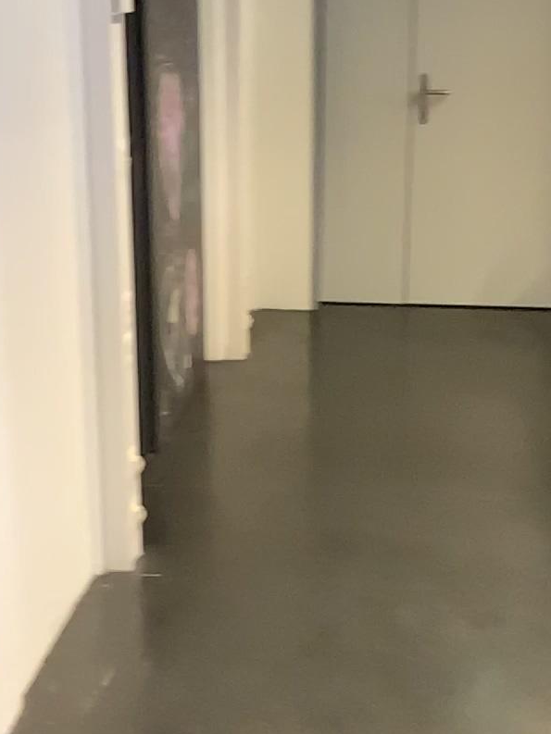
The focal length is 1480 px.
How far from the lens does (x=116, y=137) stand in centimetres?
385

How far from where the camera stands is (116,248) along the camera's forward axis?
392cm

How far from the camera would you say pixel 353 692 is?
10.8 feet

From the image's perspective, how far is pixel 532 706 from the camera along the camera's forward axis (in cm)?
322

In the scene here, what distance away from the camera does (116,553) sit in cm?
395

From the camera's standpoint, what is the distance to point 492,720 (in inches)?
125

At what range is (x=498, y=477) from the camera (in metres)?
4.63
